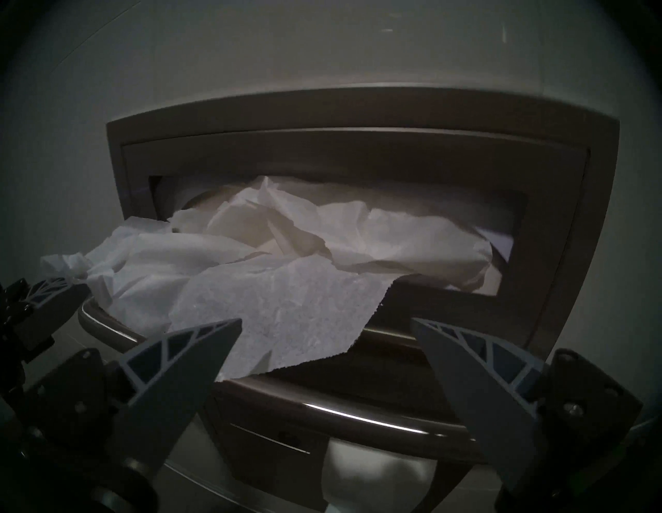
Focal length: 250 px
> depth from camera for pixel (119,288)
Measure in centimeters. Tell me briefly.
From where the picture was taken, pixel (119,288) is about 17.7 cm away.
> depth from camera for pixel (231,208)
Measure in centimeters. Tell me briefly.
From where the picture was taken, pixel (231,208) is about 20.6 cm away.
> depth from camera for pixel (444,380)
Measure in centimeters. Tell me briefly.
From where the picture was taken, pixel (444,380) is about 8.4 cm away.
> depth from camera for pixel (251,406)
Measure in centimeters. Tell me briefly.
From where the picture was taken, pixel (251,406) is about 21.0 cm away.
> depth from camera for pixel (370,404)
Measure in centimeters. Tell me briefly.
From where the picture was taken, pixel (370,404) is about 19.4 cm away.
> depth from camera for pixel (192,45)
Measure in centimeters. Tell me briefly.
From where the picture was taken, pixel (192,45) is about 16.6 cm away.
